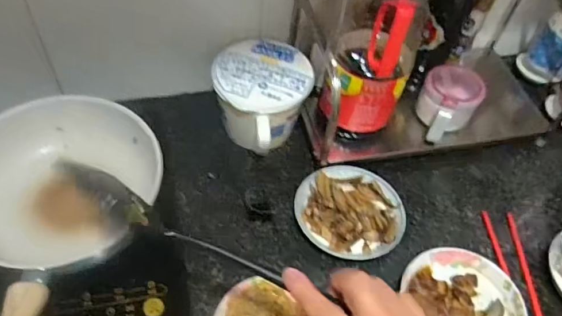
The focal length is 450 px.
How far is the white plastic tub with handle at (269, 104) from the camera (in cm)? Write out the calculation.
Endpoints: (262, 38), (262, 155)
Physical span: about 18.3 cm
Span in the image = 155 - 38 = 117 px
Depth = focal length * physical span / span in the image = 450 * 18.3 / 117 = 70.4 cm
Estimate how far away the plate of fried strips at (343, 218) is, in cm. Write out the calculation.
Endpoints: (293, 212), (405, 212)
Physical span: about 16.4 cm
Span in the image = 405 - 293 = 112 px
Depth = focal length * physical span / span in the image = 450 * 16.4 / 112 = 65.9 cm
